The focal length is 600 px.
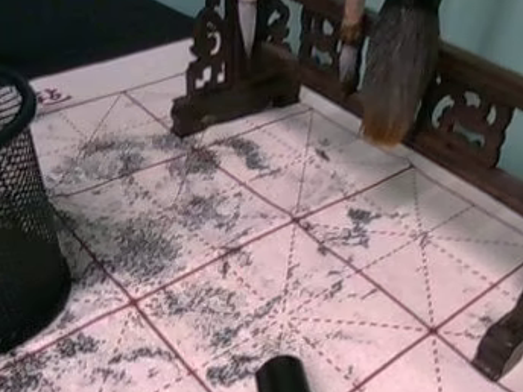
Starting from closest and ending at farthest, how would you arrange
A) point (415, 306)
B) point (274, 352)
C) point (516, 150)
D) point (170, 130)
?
1. point (274, 352)
2. point (415, 306)
3. point (516, 150)
4. point (170, 130)

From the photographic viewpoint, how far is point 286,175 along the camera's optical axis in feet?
1.25

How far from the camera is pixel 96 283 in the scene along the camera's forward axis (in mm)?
300

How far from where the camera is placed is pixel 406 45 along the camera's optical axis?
263mm

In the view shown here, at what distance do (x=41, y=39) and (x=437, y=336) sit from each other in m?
0.43

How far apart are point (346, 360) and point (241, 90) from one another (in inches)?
8.96

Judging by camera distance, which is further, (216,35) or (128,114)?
(128,114)

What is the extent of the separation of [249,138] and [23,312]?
201 mm

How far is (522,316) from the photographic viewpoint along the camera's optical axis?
24.3cm

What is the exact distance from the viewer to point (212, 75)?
417mm

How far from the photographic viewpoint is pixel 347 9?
30.5cm

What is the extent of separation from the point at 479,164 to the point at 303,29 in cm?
13.7

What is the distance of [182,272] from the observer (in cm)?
30.7

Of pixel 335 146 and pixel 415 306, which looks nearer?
pixel 415 306

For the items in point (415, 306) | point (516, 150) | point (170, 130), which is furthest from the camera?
point (170, 130)

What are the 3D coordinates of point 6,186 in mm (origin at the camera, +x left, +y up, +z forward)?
(96, 3, 237)

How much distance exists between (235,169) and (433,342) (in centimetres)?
17.3

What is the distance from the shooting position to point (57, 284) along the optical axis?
28.2cm

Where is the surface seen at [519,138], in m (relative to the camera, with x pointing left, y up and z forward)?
(-0.168, 0.037, 0.382)

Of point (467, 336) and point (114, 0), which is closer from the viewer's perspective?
point (467, 336)

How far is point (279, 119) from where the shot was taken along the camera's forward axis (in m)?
0.44

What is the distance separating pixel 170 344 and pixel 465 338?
0.14m

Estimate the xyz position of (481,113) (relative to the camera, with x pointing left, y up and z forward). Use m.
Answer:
(-0.102, 0.039, 0.275)
